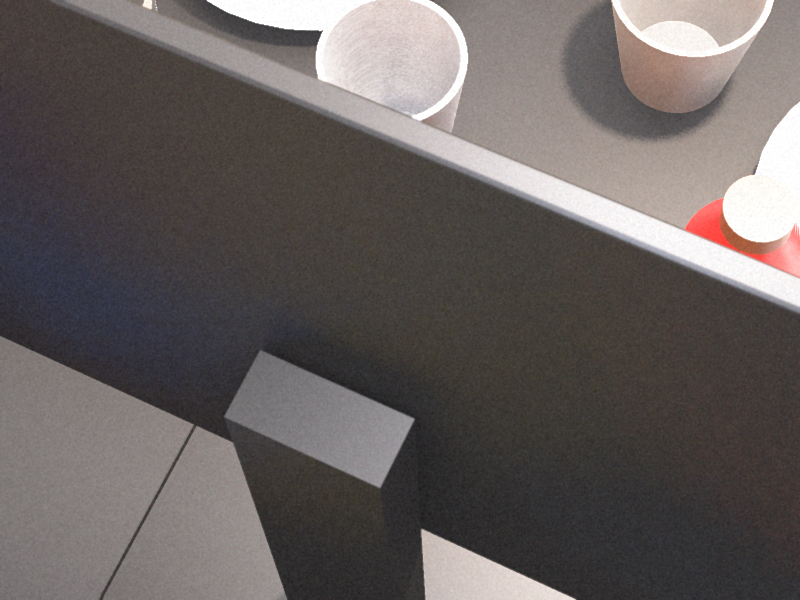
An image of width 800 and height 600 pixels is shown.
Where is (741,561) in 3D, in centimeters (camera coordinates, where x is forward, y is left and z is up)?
(57.9, -10.5, -8.0)

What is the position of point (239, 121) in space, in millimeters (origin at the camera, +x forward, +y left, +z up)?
(456, 39, 43)

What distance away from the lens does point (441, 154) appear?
0.425m

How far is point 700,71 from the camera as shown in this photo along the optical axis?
89.5 cm

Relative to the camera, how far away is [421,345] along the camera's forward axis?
53.8cm

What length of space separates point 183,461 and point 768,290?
507mm

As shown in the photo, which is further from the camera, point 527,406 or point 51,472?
point 51,472

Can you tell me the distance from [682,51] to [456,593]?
0.270 metres

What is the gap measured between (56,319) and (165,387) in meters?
0.048

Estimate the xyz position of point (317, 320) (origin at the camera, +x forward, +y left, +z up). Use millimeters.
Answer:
(561, 24, -6)

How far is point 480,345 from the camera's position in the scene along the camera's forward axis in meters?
0.516

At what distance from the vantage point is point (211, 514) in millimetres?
867

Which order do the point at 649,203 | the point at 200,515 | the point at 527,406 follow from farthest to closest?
the point at 649,203, the point at 200,515, the point at 527,406

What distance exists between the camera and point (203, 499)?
0.870m

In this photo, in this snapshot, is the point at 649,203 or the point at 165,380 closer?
the point at 165,380

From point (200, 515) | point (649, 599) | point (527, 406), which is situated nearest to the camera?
point (527, 406)

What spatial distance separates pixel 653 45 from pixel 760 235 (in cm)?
15.2

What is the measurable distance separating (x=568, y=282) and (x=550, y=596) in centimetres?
42.1

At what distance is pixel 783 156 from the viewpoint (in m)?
0.923

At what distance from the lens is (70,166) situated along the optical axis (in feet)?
1.772

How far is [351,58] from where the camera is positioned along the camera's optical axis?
899 mm

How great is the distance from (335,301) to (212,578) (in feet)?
1.140

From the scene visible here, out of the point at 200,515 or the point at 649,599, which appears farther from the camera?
the point at 200,515
